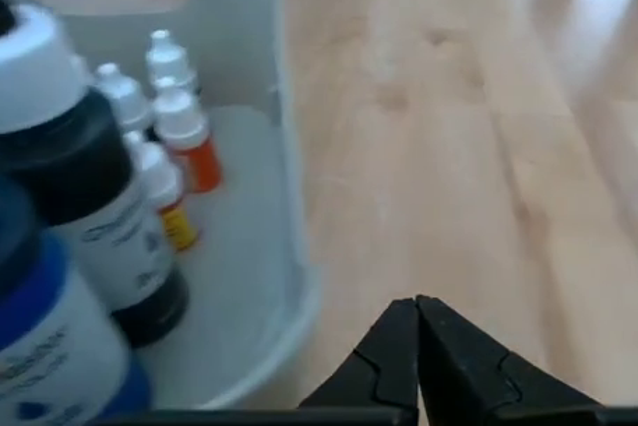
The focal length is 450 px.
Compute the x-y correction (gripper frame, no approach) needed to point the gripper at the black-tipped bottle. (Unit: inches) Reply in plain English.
3.2 inches left and 2.1 inches up to line up with the black-tipped bottle.
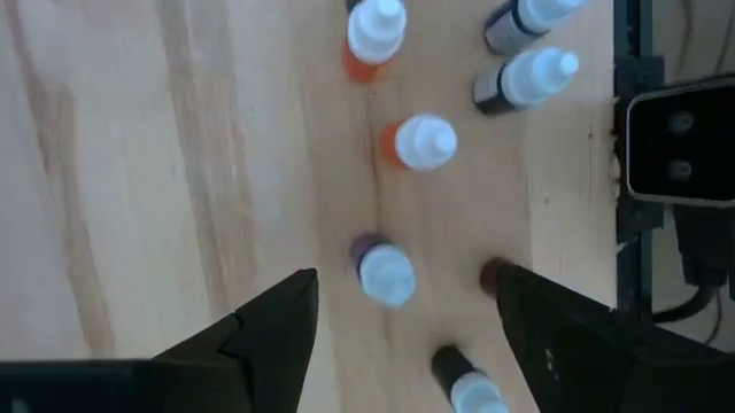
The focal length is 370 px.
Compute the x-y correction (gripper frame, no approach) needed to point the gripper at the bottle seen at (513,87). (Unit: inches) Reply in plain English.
1.5 inches right and 2.0 inches up to line up with the bottle seen at (513,87).
